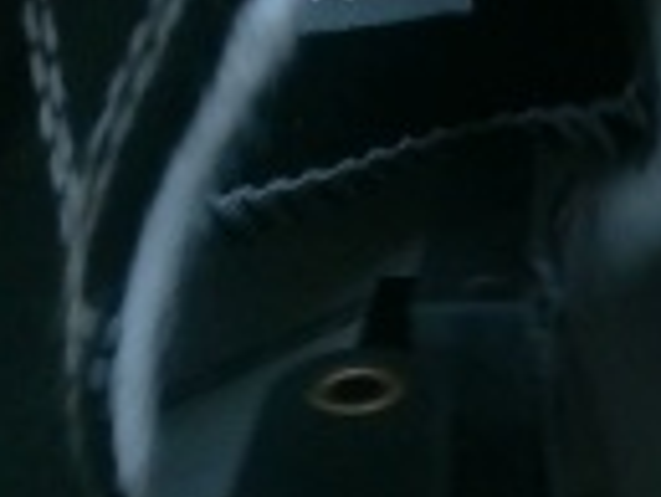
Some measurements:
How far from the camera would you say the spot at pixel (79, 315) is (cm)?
around 10.3 cm
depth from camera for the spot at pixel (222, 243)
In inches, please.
around 4.2 in
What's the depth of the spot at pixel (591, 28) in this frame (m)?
around 0.107 m
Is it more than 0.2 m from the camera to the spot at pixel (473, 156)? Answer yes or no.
no
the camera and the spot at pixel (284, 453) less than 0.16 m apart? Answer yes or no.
yes
